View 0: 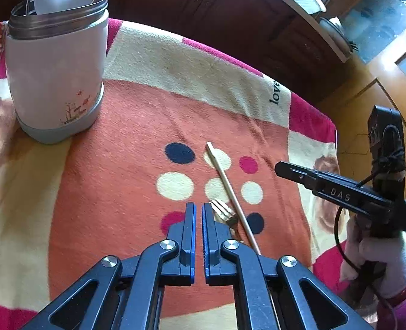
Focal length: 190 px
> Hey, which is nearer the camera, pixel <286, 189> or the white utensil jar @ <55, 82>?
the white utensil jar @ <55, 82>
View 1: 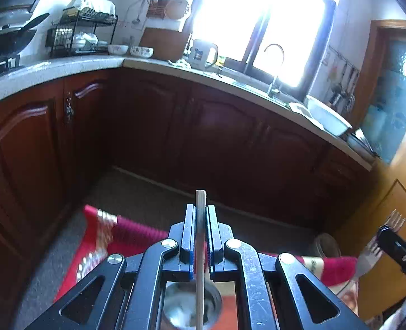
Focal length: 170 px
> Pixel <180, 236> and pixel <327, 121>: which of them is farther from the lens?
pixel <327, 121>
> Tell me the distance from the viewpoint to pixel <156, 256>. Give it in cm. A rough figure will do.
about 7 cm
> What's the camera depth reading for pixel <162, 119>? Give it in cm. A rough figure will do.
about 88 cm
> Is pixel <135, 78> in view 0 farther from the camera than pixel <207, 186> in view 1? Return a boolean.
false
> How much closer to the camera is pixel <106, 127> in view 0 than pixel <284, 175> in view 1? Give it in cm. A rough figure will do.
77 cm
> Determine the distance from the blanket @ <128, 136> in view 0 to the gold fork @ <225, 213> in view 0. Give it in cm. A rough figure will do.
about 14 cm
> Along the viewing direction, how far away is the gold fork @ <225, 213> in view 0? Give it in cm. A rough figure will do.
about 20 cm
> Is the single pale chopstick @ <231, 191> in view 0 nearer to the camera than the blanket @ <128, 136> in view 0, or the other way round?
the blanket
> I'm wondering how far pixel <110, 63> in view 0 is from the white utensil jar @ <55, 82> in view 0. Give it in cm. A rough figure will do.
about 12 cm
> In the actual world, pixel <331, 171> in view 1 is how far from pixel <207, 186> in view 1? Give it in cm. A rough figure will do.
about 81 cm
